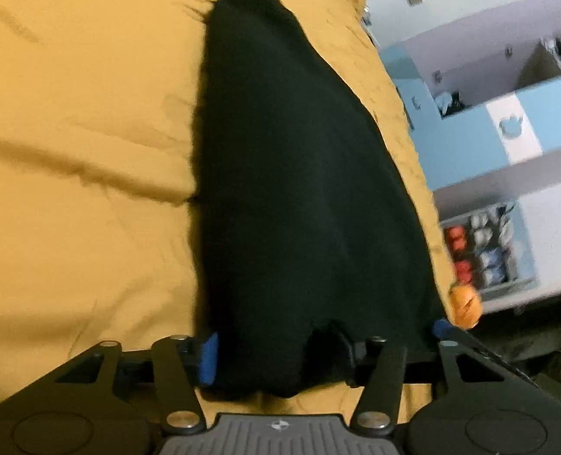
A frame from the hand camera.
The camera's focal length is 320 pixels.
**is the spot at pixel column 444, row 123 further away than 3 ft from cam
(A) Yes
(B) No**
A

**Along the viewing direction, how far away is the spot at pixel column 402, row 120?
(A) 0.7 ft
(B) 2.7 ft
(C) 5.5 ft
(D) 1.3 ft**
B

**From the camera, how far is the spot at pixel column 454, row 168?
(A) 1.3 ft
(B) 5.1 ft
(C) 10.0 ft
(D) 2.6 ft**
B

